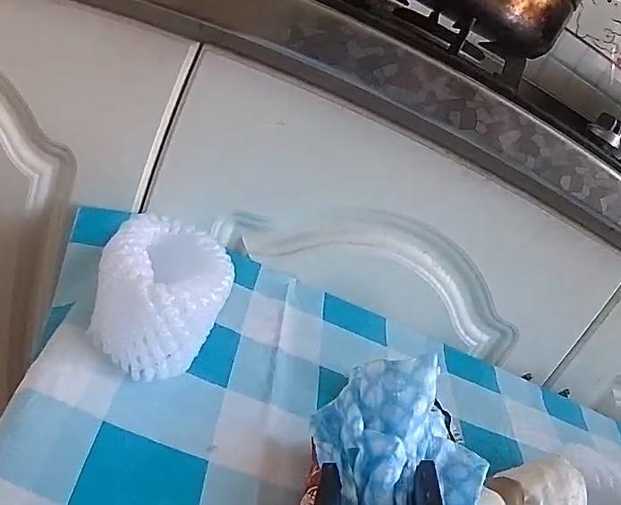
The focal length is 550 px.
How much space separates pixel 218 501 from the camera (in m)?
0.234

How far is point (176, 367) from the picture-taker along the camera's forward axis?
27.8 cm

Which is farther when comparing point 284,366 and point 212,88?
point 212,88

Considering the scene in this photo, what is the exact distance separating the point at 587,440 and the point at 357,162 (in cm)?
32.5

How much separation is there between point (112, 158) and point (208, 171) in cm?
7.9

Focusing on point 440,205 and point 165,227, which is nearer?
point 165,227

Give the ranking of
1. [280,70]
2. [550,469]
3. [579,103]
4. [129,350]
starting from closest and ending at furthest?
[550,469] → [129,350] → [280,70] → [579,103]

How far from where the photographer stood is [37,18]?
0.356 meters

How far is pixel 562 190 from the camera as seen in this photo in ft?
1.256

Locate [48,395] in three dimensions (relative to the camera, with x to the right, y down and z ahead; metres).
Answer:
(-0.131, 0.065, 0.242)

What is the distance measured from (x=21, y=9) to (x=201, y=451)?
1.144ft

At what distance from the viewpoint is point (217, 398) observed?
0.963 feet

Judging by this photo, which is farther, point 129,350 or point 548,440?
point 548,440

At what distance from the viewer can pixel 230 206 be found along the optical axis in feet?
1.395

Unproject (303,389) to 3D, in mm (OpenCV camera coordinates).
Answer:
(-5, 84, 333)

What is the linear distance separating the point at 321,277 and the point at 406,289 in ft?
0.237

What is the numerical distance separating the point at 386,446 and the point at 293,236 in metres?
0.327

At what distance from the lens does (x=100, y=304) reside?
0.885ft

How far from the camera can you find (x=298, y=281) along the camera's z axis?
1.460 ft

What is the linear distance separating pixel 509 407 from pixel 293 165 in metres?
0.264

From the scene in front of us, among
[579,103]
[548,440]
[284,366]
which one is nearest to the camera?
[284,366]

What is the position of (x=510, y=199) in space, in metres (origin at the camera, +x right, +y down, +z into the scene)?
(0.157, -0.046, 0.416)

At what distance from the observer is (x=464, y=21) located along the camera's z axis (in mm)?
506
